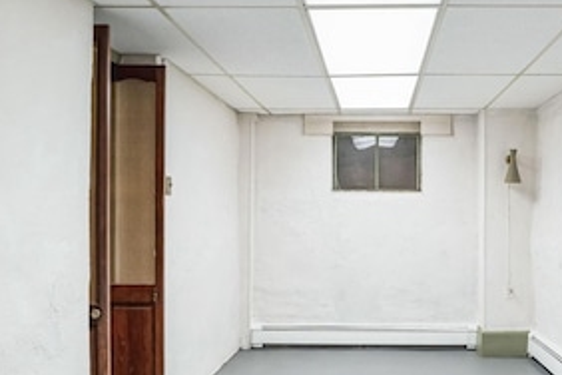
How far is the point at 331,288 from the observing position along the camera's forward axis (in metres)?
5.69

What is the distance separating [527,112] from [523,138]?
275 millimetres

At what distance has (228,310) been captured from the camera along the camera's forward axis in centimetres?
531

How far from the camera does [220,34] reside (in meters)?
3.25

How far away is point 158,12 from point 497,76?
2485mm

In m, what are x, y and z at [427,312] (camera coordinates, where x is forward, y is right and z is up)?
(5.46, 1.68, -1.42)

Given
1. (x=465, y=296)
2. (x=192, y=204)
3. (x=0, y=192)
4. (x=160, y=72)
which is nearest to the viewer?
(x=0, y=192)

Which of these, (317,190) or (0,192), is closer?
(0,192)

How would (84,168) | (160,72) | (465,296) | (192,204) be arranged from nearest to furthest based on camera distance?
(84,168)
(160,72)
(192,204)
(465,296)

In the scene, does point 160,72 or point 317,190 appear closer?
point 160,72

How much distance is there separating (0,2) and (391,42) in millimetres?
2020

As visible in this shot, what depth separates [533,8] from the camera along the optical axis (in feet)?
8.30

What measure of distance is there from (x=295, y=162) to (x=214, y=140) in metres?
1.14

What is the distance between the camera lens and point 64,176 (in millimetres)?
2665

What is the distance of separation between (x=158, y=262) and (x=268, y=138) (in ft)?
8.58

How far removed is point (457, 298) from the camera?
540cm

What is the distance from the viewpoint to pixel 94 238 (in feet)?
9.87

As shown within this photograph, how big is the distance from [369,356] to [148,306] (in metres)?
2.63

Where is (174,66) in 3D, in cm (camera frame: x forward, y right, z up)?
(410, -74, 87)

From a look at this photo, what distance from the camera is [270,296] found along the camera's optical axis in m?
5.79

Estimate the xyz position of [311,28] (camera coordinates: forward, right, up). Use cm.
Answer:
(306, 21, 90)

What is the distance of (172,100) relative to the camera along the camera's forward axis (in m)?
4.13

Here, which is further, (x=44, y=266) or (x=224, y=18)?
(x=224, y=18)
